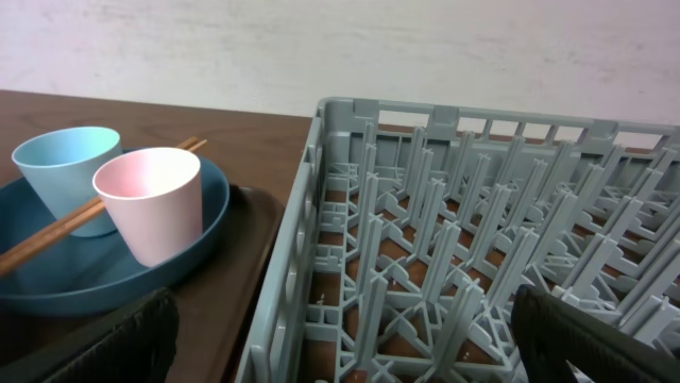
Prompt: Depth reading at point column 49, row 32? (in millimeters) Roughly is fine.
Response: About 561mm from the camera.

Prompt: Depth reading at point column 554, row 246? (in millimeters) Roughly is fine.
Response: About 333mm from the camera.

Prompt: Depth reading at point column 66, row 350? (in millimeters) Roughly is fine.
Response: About 61mm from the camera.

